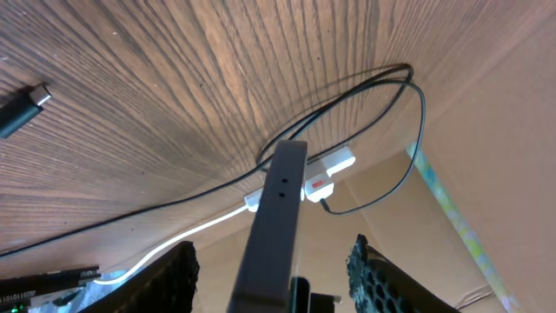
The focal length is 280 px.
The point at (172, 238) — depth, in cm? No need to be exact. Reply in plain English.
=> Seen from the camera, the point at (172, 238) lies at a depth of 54 centimetres.
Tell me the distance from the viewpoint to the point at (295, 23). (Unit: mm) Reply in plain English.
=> The point at (295, 23) lies at roughly 162 millimetres from the camera.
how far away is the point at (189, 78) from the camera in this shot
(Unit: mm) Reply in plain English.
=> The point at (189, 78) appears at a camera distance of 166 millimetres.
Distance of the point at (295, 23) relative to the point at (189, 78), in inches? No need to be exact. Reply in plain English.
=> The actual distance between the point at (189, 78) and the point at (295, 23) is close to 3 inches.
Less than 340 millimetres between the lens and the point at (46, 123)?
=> yes
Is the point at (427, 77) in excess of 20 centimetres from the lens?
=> yes
